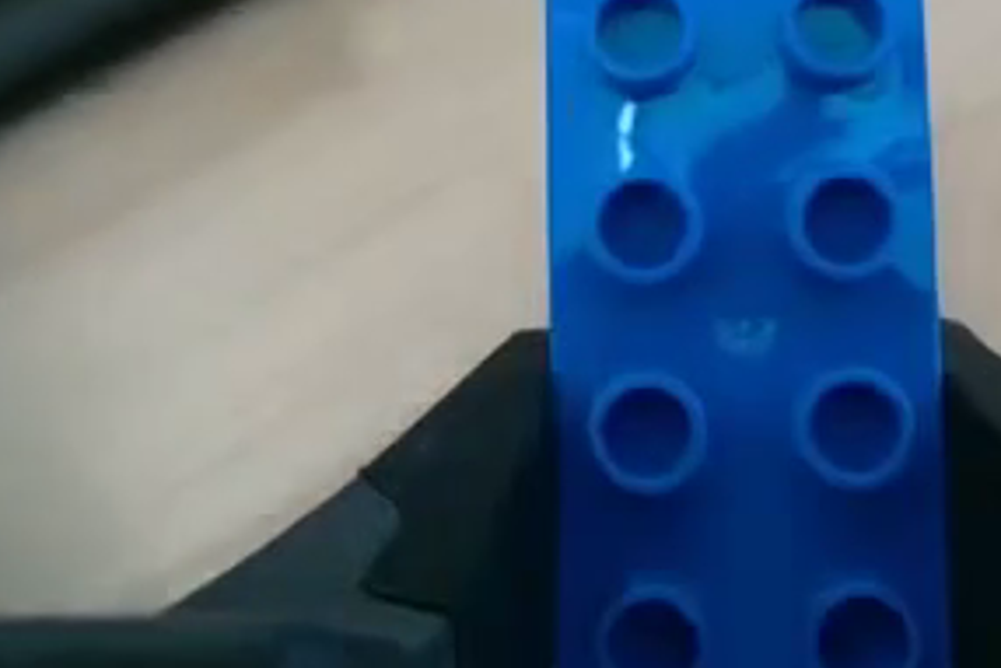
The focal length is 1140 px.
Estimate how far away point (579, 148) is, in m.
0.094
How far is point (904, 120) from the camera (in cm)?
9.3
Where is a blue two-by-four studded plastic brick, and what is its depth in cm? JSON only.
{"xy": [736, 54], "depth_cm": 9.5}
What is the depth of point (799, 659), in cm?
8.8
